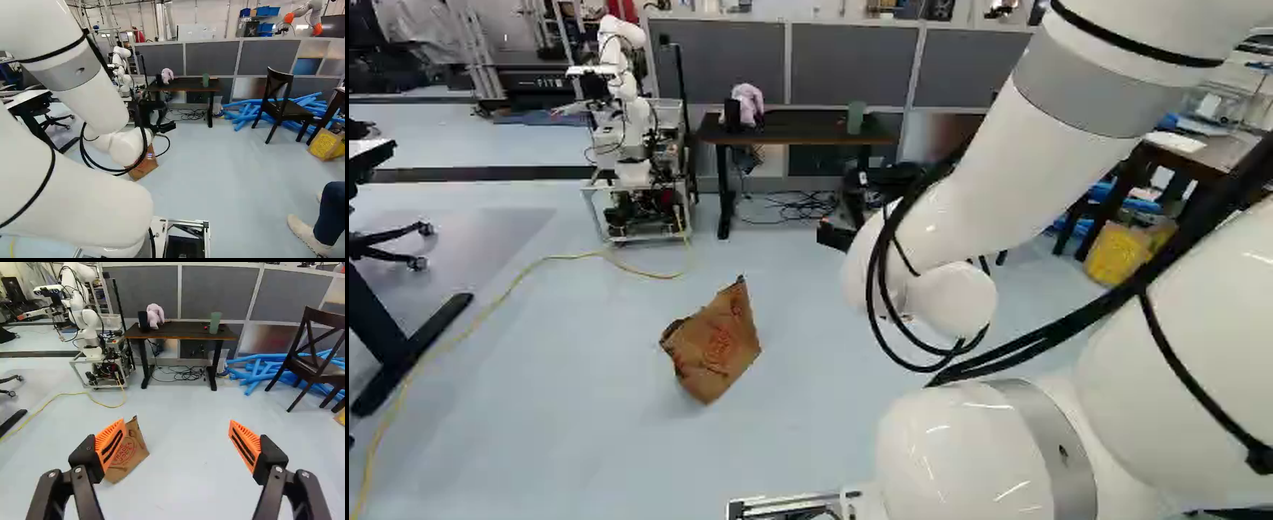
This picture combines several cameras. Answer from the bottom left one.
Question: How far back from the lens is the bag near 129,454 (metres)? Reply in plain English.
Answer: From the viewpoint of this photo, the bag near 129,454 is 0.9 m away.

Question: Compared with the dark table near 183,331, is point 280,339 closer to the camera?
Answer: no

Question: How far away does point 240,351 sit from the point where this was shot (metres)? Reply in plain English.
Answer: The camera sees point 240,351 at a depth of 1.8 m.

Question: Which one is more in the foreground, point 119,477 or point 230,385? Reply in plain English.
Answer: Comparing how far point 119,477 and point 230,385 are from the camera, the nearer is point 119,477.

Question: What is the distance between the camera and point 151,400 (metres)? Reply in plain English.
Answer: Relative to the camera, point 151,400 sits at a depth of 1.5 m.

